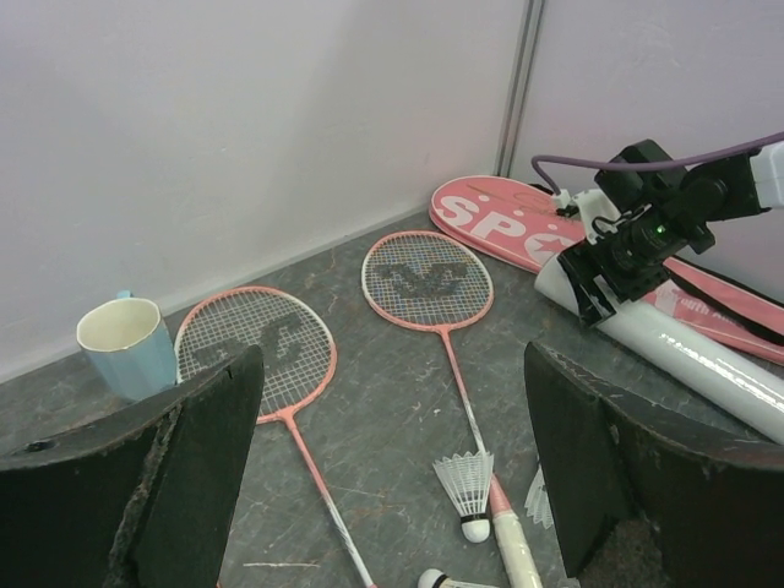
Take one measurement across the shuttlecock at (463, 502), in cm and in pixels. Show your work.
Physical span ≈ 7.6 cm
Edge pixels: (463, 456), (463, 532)
Span in pixels = 532 − 456 = 76 px
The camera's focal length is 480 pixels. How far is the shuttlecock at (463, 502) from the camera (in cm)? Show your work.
Distance = focal length × physical span ÷ span in pixels = 480 × 7.6 ÷ 76 = 48.0 cm
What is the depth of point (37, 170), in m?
0.509
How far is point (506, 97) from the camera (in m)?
0.939
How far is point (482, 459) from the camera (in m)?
0.512
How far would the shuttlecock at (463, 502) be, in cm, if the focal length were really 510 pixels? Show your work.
Distance = focal length × physical span ÷ span in pixels = 510 × 7.6 ÷ 76 = 51.0 cm
